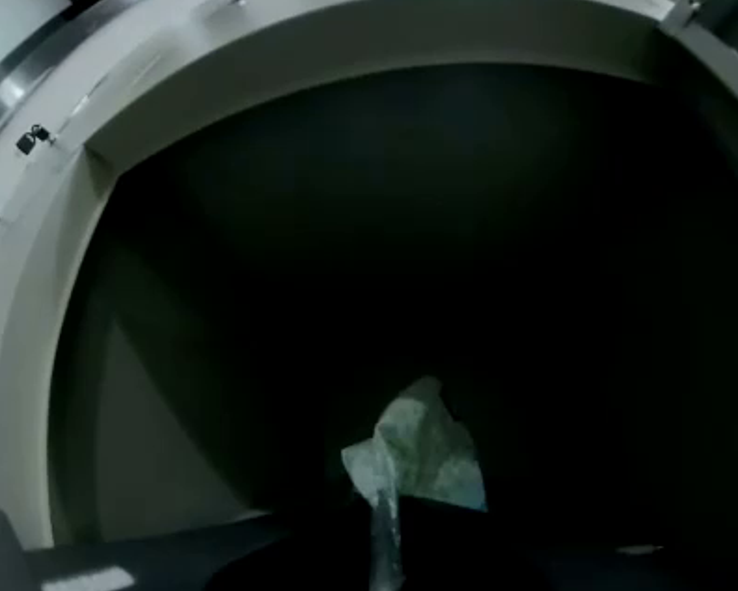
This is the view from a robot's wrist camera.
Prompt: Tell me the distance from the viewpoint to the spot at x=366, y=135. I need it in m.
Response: I'd estimate 0.117 m.

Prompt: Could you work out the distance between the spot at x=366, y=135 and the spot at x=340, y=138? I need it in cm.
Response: Just about 1.1 cm.

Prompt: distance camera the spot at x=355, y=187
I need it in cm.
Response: Somewhere near 13.8 cm.

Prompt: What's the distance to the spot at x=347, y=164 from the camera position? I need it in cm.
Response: I'd say 12.8 cm.

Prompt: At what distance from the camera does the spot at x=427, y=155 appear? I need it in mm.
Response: Estimated at 123 mm.

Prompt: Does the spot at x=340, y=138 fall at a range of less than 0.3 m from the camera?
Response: yes

